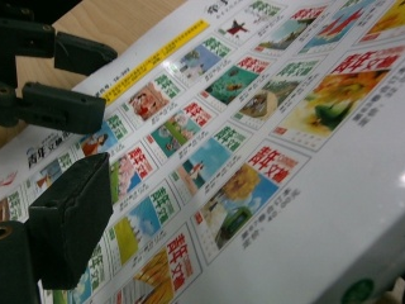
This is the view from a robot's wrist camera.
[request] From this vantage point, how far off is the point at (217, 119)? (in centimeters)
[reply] Close to 12.9 cm.
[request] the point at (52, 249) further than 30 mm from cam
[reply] yes
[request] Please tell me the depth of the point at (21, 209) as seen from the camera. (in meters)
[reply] Estimated at 0.145 m.
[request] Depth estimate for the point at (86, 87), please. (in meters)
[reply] That's 0.171 m.
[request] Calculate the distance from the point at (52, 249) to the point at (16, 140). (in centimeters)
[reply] Close to 14.8 cm.
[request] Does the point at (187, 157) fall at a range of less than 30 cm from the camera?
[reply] yes
